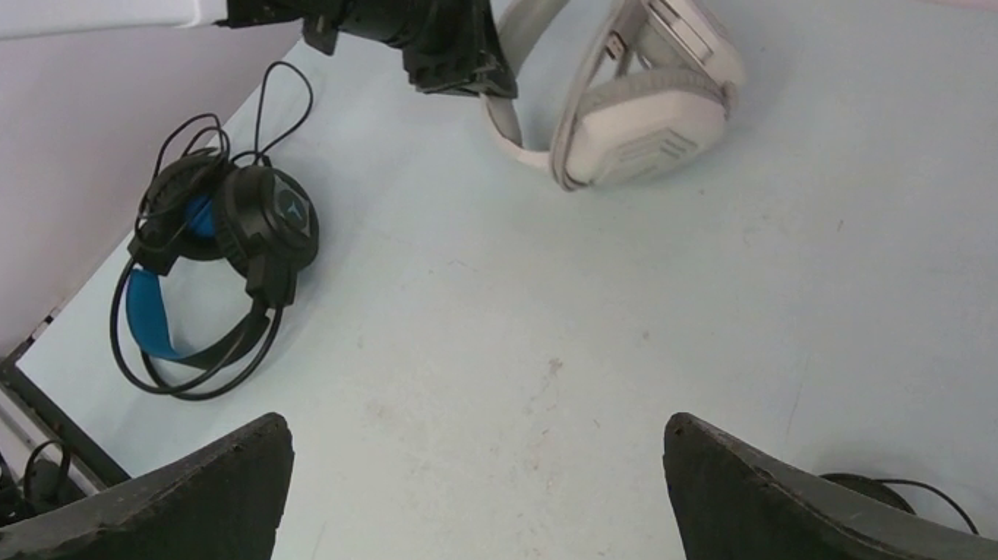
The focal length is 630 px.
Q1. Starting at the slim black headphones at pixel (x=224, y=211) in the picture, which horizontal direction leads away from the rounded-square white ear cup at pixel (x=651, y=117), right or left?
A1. Left

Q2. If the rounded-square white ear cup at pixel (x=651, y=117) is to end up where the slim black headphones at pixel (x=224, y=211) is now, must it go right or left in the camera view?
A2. Left

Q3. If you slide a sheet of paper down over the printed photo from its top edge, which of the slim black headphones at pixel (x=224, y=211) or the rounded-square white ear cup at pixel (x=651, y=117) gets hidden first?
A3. The rounded-square white ear cup

